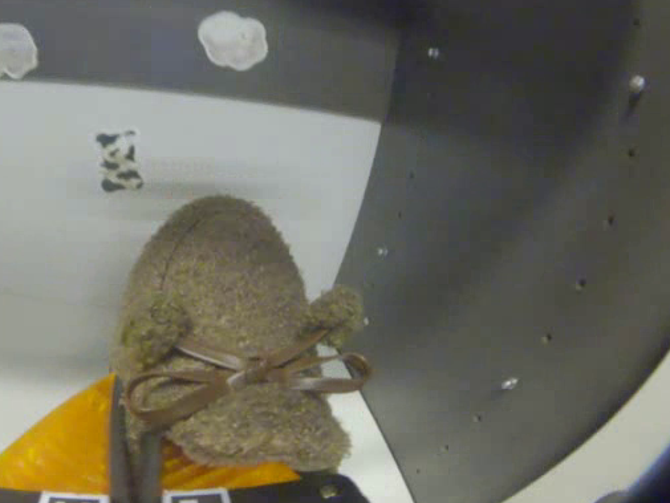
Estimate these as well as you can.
Comparing how far point (305,493) and point (77,44) are from the camera, the farther is point (77,44).
The distance from the camera to point (49,67) comes out to 209 millimeters.
Point (16,11) is at a depth of 179 millimeters.
The Euclidean distance from point (407,231) to point (48,247) measures 270 millimeters.
